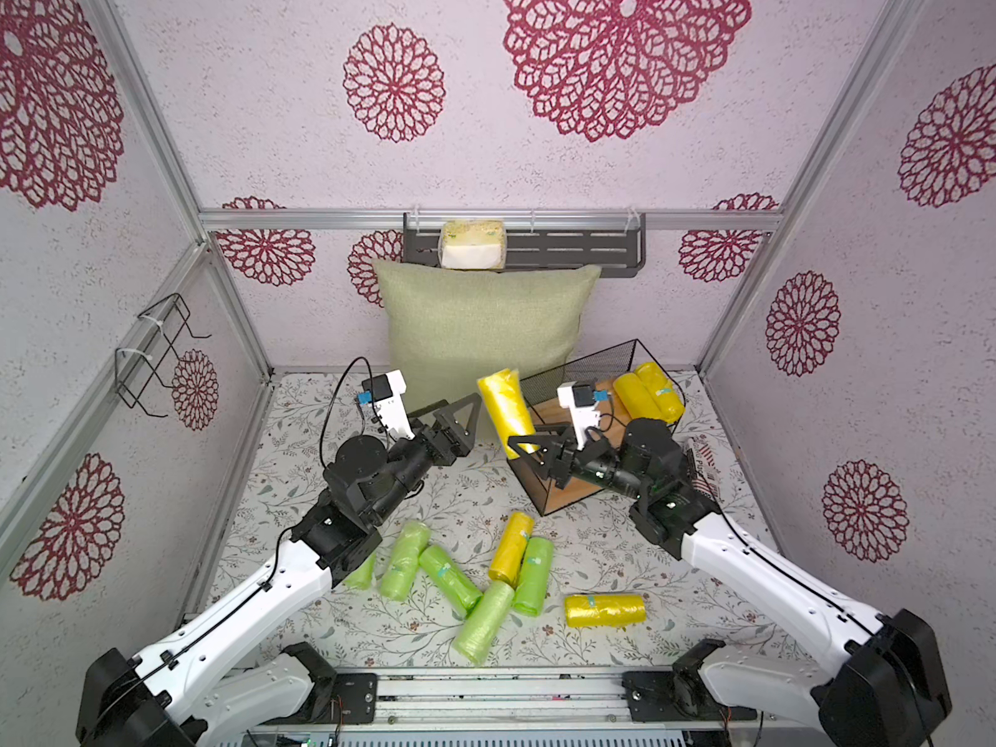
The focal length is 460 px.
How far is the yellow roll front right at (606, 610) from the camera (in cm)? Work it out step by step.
True size ≈ 13.6 cm
Edges: (566, 610), (645, 610)
Size in pixels = 645 − 566 = 79 px
Distance = focal length × true size ÷ size in pixels = 460 × 13.6 ÷ 79 = 79.2 cm
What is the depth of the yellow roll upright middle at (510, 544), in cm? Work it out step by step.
True size ≈ 13.5 cm
Edges: (500, 577), (521, 511)
Size in pixels = √((521 − 500)² + (577 − 511)²) = 69 px
Distance = focal length × true size ÷ size in pixels = 460 × 13.5 ÷ 69 = 90.0 cm
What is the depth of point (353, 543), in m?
0.53
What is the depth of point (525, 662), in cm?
79.5
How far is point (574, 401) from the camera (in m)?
0.63
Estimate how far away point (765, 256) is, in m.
1.00
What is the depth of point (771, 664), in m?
0.57
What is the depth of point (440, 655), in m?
0.80
